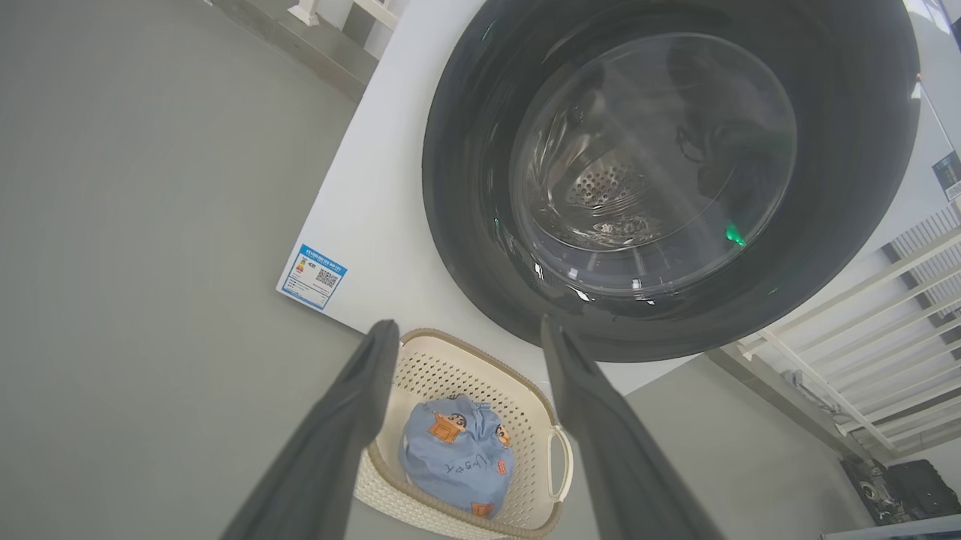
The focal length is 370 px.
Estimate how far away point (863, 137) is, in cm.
32.3
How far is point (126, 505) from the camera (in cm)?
34.0
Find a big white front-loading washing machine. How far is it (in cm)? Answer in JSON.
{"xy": [625, 166], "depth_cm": 42.5}
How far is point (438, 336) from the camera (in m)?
0.542
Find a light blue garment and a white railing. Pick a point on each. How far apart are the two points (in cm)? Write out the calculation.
Light blue garment: pixel (455, 454), depth: about 48.2 cm
White railing: pixel (869, 343), depth: about 172.5 cm
Gap across the image: about 192.6 cm
Depth gap = 172.5 - 48.2 = 124.3 cm
Straight-line distance = sqrt(gap across the image^2 + depth gap^2) = sqrt(192.6^2 + 124.3^2) = 229.2 cm
